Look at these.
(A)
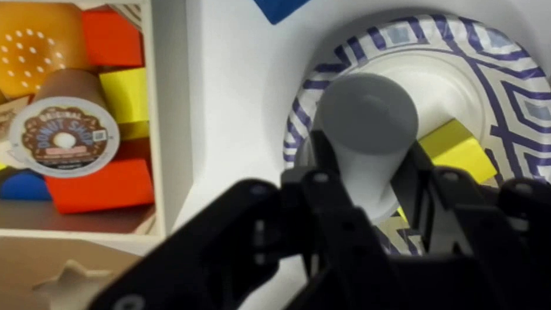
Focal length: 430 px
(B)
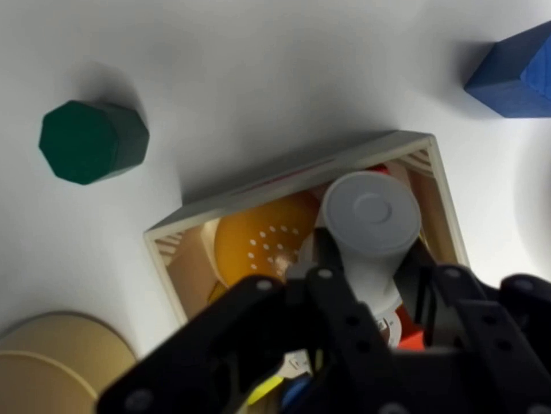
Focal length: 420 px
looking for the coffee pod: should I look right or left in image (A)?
left

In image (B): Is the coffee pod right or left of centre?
right

